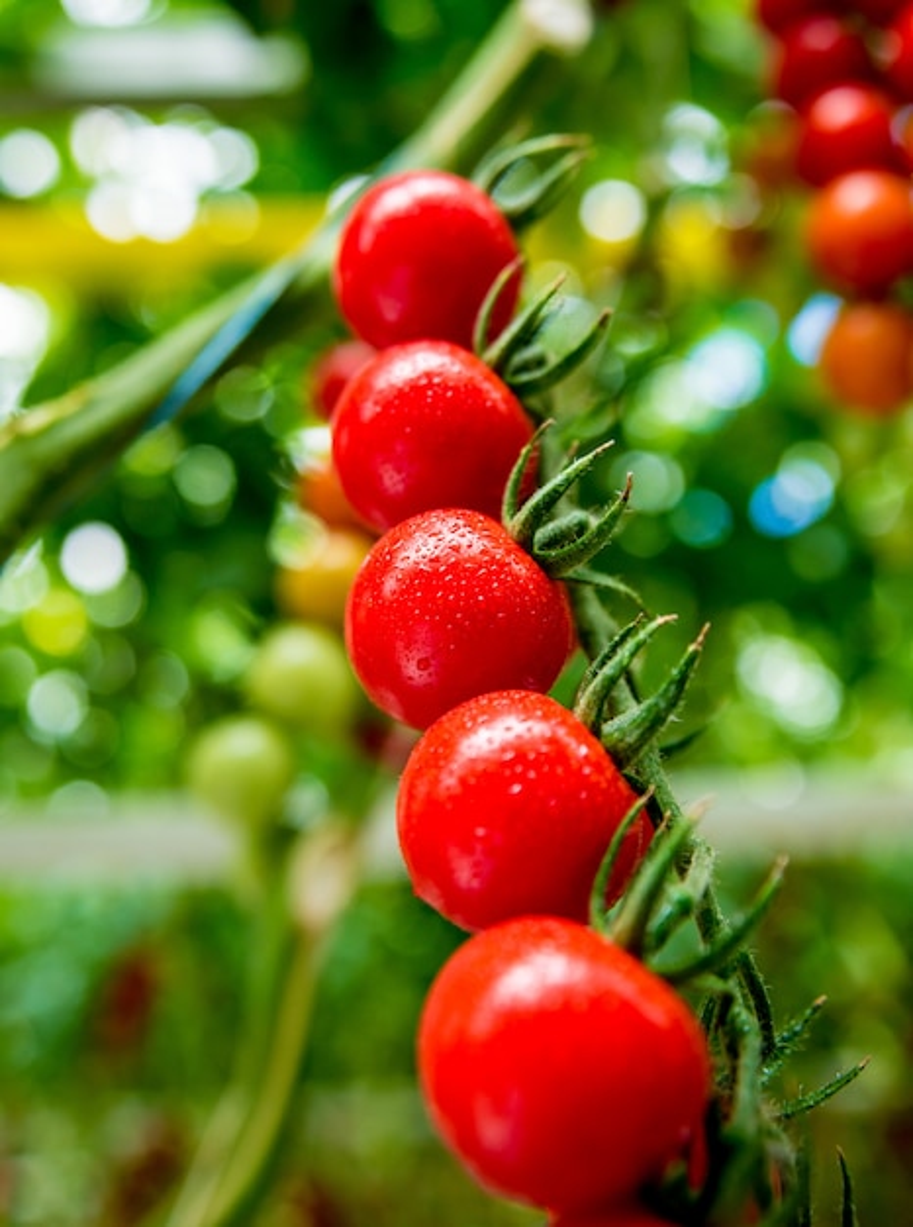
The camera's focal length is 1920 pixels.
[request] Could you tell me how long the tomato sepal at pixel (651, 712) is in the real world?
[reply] 0.7 inches
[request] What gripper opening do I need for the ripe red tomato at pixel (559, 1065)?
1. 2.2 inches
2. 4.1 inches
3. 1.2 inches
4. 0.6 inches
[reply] 3.
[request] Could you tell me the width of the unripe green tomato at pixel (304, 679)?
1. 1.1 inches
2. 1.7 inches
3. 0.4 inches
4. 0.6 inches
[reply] 1.
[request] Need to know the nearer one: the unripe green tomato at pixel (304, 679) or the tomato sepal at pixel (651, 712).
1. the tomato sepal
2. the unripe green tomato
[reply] 1.
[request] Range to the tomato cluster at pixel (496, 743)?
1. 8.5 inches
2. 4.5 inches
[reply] 1.
